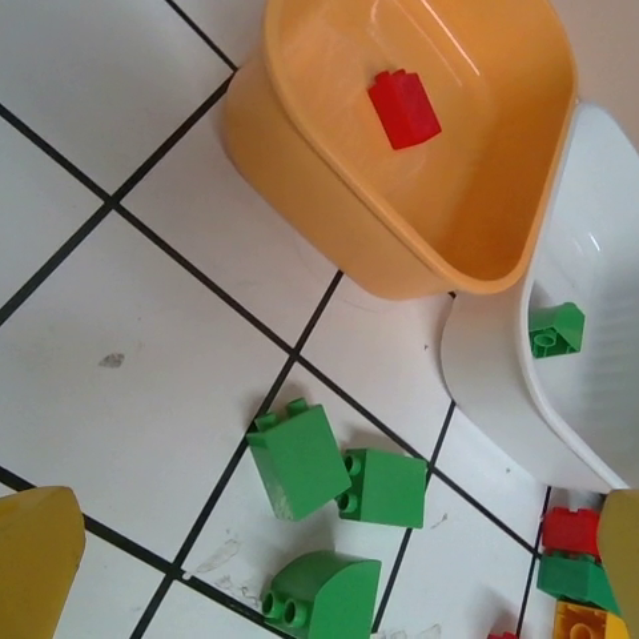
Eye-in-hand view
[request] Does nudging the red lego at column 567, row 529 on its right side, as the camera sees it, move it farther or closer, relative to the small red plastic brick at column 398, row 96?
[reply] Closer
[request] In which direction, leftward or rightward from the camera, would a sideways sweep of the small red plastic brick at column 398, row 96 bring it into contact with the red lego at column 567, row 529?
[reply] Rightward
